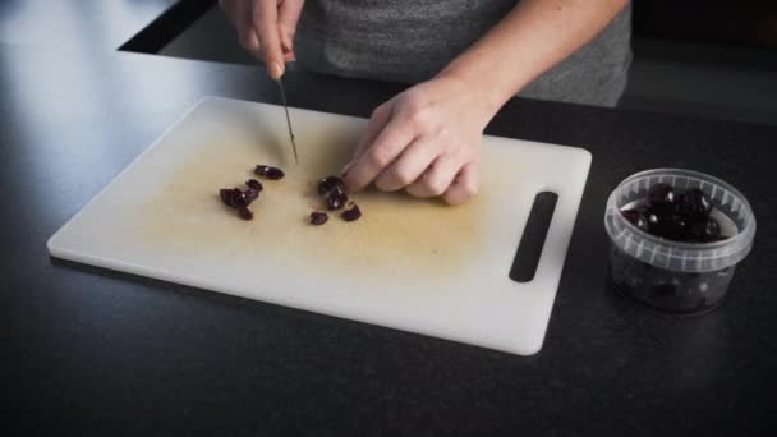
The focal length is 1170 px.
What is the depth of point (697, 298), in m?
0.839
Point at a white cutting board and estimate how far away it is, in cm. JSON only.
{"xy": [332, 256], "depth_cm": 90.8}
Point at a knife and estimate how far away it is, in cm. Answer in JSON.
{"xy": [288, 118], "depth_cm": 100.6}
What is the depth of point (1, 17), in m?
1.360
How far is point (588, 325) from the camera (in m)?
0.846
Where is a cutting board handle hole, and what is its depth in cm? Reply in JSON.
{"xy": [533, 238], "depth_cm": 93.3}
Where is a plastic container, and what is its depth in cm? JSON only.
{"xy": [677, 260], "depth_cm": 81.3}
